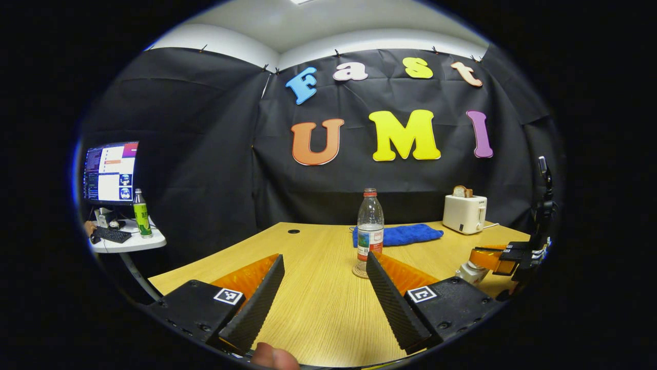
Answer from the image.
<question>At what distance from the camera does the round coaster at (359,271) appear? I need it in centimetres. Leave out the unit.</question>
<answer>32.6</answer>
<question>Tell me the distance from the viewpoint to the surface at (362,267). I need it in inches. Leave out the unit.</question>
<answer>13.0</answer>
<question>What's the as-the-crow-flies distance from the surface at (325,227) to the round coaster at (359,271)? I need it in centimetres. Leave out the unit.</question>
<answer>39.6</answer>
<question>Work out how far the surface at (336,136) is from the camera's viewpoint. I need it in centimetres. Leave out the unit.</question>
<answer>79.7</answer>
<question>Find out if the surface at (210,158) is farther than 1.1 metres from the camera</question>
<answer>nope</answer>
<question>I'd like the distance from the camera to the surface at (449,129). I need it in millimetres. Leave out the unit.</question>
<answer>615</answer>
